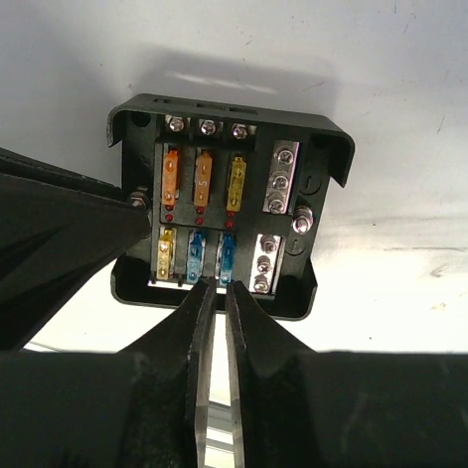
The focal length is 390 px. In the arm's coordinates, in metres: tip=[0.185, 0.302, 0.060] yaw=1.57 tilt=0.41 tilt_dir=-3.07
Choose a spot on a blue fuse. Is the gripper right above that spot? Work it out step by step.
Blue fuse: at (228, 250)
Going straight down, the gripper lands at: (216, 258)
Error right in the image: about 0.005 m
Error up in the image: about 0.005 m
Image right, in the arm's axes = (cos(yaw), sin(yaw)) = (cos(1.57), sin(1.57)) = (0.001, 1.000)
Image up, in the arm's axes = (-sin(yaw), cos(yaw)) = (-1.000, 0.001)
Move = error right * image right + error up * image up = 0.005 * (0.001, 1.000) + 0.005 * (-1.000, 0.001) = (-0.005, 0.005) m
New position = tip + move = (0.185, 0.302) + (-0.005, 0.005) = (0.180, 0.307) m
Distance to move = sqrt((-0.005)^2 + 0.005^2) = 0.007 m
Lined up (within 0.02 m)? 0.007 < 0.02, so yes
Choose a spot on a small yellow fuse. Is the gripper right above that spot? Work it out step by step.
Small yellow fuse: at (238, 168)
Going straight down, the gripper lands at: (216, 258)
Error right in the image: about 0.010 m
Error up in the image: about 0.041 m
Image right, in the arm's axes = (cos(yaw), sin(yaw)) = (cos(1.57), sin(1.57)) = (0.001, 1.000)
Image up, in the arm's axes = (-sin(yaw), cos(yaw)) = (-1.000, 0.001)
Move = error right * image right + error up * image up = 0.010 * (0.001, 1.000) + 0.041 * (-1.000, 0.001) = (-0.041, 0.010) m
New position = tip + move = (0.185, 0.302) + (-0.041, 0.010) = (0.144, 0.312) m
Distance to move = sqrt((-0.041)^2 + 0.010^2) = 0.042 m
Lined up (within 0.02 m)? 0.042 >= 0.02, so no
